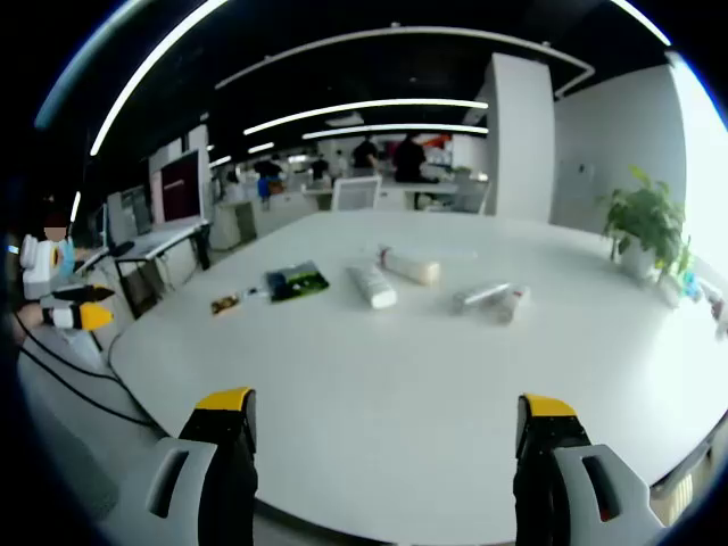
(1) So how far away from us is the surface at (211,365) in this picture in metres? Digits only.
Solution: 0.264
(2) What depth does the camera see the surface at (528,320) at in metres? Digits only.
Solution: 0.330
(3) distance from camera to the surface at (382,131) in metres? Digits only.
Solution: 4.397
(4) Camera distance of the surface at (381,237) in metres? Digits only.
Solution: 0.743
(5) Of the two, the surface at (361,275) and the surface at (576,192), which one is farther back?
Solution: surface at (576,192)
